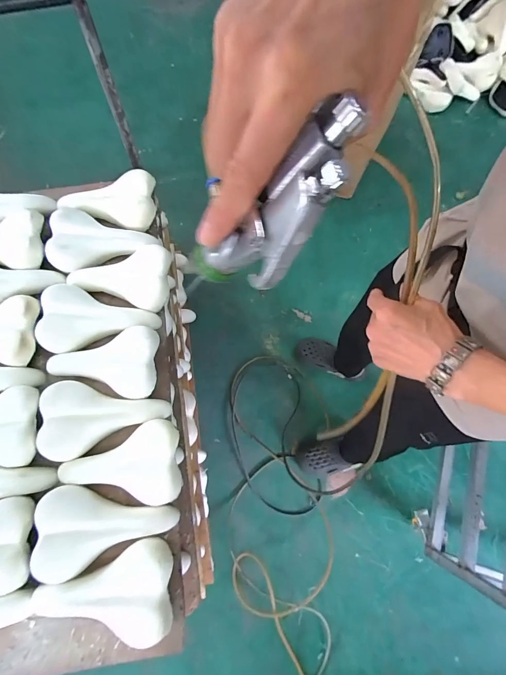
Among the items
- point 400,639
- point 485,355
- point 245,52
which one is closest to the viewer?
point 245,52

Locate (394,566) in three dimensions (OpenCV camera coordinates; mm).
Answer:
(492, 794, 1137)

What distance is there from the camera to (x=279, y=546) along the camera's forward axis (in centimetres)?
115.8

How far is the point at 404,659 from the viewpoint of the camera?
3.482 feet

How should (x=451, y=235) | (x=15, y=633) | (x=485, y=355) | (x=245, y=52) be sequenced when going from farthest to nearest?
(x=15, y=633) > (x=451, y=235) > (x=485, y=355) > (x=245, y=52)

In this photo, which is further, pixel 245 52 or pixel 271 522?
pixel 271 522

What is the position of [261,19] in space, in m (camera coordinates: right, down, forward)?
(0.004, -0.132, 0.136)

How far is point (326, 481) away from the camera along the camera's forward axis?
1217mm

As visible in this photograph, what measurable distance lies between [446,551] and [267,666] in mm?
707

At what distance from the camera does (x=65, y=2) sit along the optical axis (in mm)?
824

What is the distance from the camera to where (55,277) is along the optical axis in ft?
2.74

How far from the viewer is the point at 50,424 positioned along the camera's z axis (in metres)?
0.68

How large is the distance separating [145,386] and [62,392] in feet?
0.58

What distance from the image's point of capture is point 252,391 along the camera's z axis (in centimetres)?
134.9

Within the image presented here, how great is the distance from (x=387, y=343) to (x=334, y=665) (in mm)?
1248

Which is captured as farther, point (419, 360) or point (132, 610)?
point (132, 610)

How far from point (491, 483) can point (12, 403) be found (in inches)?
59.86

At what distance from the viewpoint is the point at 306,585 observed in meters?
1.08

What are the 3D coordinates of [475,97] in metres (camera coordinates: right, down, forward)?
(1.174, -1.266, 1.723)

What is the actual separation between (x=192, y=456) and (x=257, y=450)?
1.368 feet

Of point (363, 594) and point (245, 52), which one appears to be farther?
point (363, 594)

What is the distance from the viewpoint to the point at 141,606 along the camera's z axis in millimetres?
584

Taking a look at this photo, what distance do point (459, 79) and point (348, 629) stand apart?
2508mm
